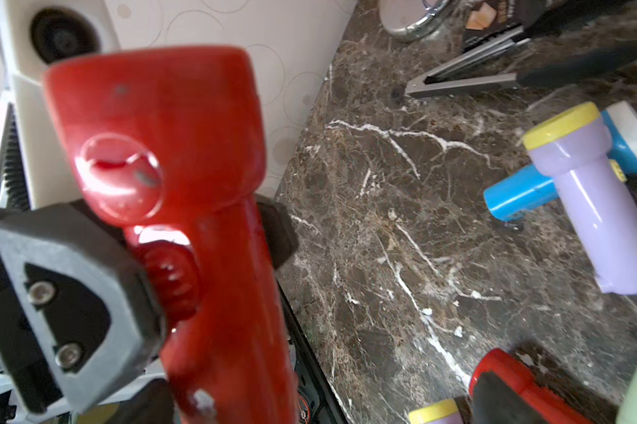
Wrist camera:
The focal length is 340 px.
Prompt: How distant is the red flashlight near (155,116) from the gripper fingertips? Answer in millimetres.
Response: 80 millimetres

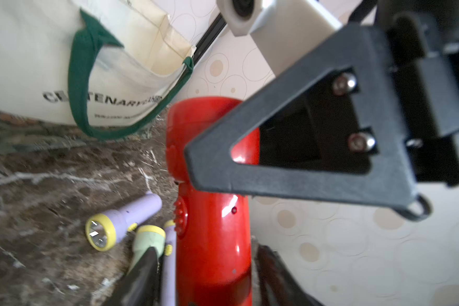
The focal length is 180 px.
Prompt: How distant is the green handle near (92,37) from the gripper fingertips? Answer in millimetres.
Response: 174 millimetres

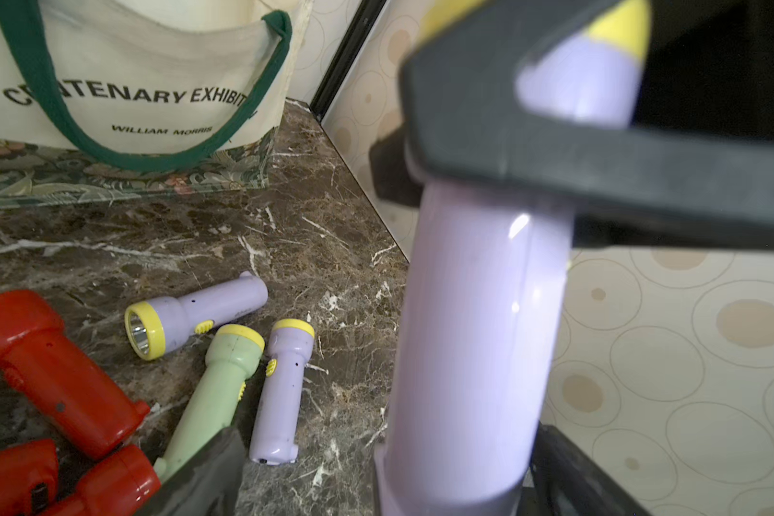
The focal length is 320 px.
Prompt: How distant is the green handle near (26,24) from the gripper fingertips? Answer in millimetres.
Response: 257 millimetres

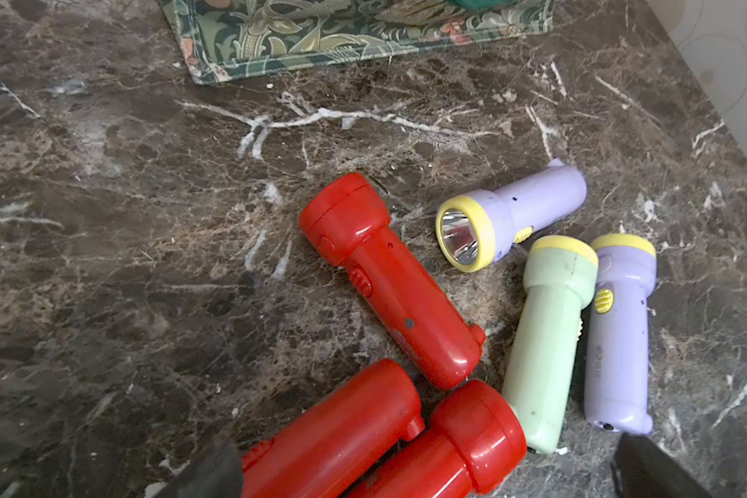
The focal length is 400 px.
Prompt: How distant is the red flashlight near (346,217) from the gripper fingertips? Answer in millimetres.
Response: 136 millimetres

